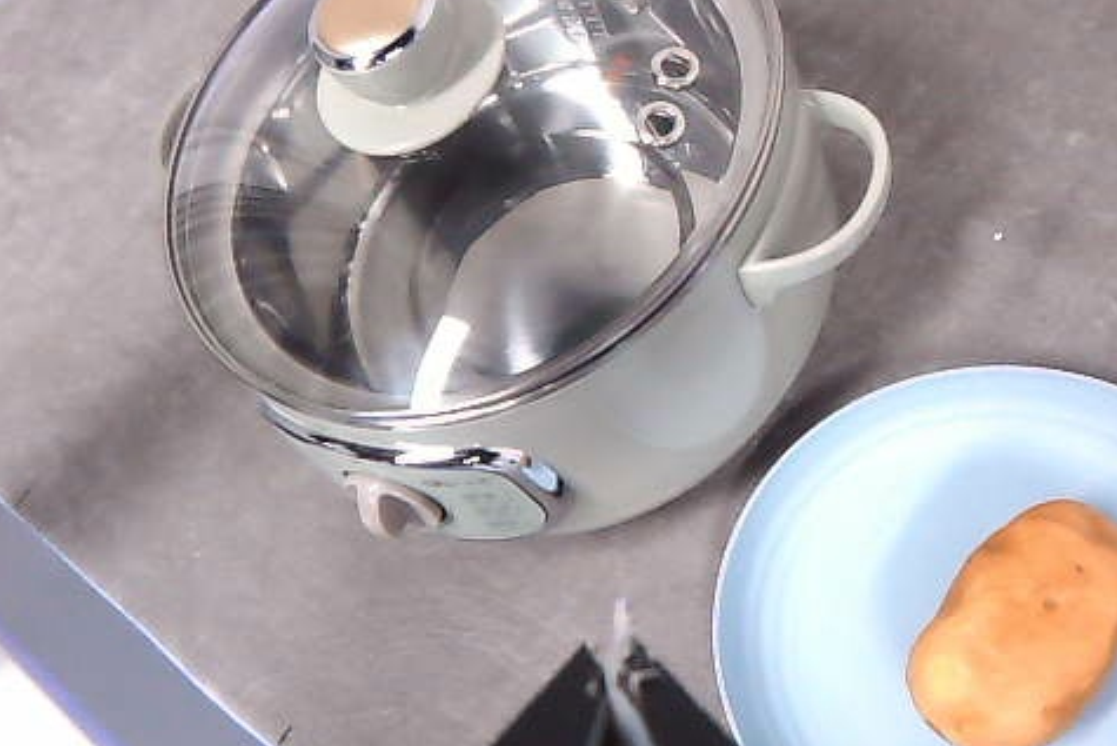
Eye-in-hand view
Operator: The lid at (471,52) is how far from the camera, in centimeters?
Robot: approx. 35.5 centimeters
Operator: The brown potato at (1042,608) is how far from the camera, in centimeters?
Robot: approx. 34.1 centimeters
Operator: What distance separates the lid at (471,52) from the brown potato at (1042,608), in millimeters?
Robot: approx. 261 millimeters
